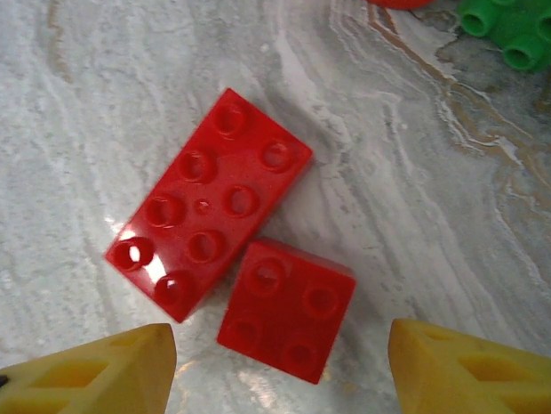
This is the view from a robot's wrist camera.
How far is the green brick at pixel <517, 23> from me, looking through this camera?

approximately 9.2cm

How far is the red two-by-four brick at pixel <208, 202> from me, looking through this camera?

approximately 10.0cm

How far is pixel <352, 174> from me, looking through this camera?

approximately 11.3cm

How far is pixel <437, 223> from me, looking through this camera?

approximately 10.9cm

How far is the red two-by-two brick at pixel <286, 310> from me, looking through this camera?

approximately 9.6cm

How far is pixel <404, 30> from me, looking through this camera?

approximately 11.1cm

